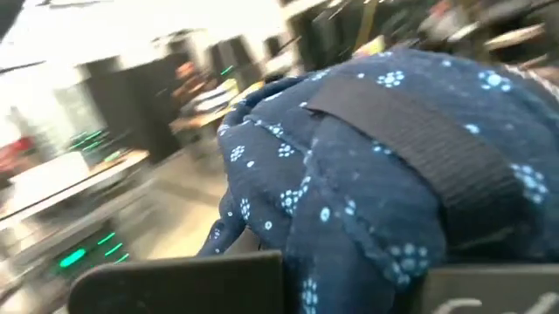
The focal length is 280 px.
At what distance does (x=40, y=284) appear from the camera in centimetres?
234.7

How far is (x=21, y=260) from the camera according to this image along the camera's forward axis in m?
2.29

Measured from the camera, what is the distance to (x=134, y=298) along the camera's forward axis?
3.7 cm

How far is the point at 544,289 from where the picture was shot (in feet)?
0.12

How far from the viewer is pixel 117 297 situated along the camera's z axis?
37 millimetres

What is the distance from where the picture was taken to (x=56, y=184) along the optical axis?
276.2cm

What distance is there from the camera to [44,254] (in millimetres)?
2354

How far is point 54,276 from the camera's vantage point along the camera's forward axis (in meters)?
2.38
